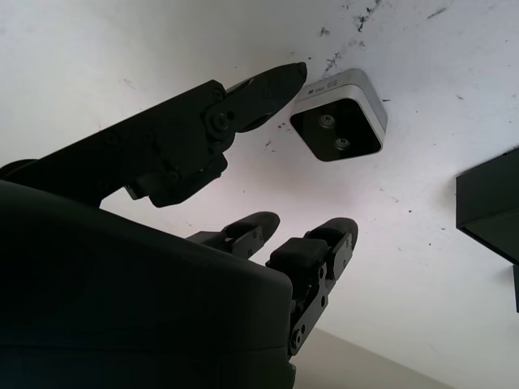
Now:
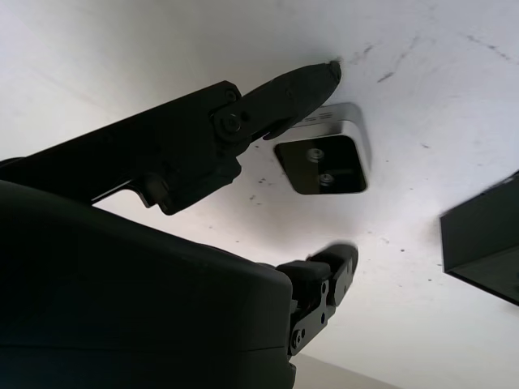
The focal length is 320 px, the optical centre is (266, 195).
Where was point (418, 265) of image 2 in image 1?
[423, 228]
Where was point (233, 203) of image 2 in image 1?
[246, 151]
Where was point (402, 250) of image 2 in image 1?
[410, 211]
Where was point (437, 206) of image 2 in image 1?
[455, 165]
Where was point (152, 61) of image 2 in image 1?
out of view
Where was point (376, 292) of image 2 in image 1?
[375, 254]
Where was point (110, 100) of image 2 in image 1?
[131, 23]
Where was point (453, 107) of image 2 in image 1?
[497, 54]
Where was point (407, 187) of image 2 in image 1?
[429, 143]
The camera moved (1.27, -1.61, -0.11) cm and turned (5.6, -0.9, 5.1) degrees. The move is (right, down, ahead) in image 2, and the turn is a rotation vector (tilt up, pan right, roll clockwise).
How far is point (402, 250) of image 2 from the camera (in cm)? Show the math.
In image 1: (410, 211)
Lens distortion: small
Corrected for the turn = (410, 211) rotated by (-5.6, 0.9, -5.1) degrees = (420, 229)
Parallax in y = 229 - 250 = -21 px
Pixels from centre = 229 - 195 = 34 px
Depth = (focal length * move down - pixels from centre * move ahead) / parallax = (320 * (-1.61) - 34 * (-0.11)) / (-21) = (-515.2 - (-3.74)) / (-21) = -511.46 / (-21) = 24.4 cm
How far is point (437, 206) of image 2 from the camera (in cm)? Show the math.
In image 1: (455, 165)
Lens distortion: small
Corrected for the turn = (455, 165) rotated by (-5.6, 0.9, -5.1) degrees = (458, 179)
Parallax in y = 179 - 206 = -27 px
Pixels from centre = 179 - 195 = -16 px
Depth = (focal length * move down - pixels from centre * move ahead) / parallax = (320 * (-1.61) - (-16) * (-0.11)) / (-27) = (-515.2 - 1.76) / (-27) = -516.96 / (-27) = 19.1 cm
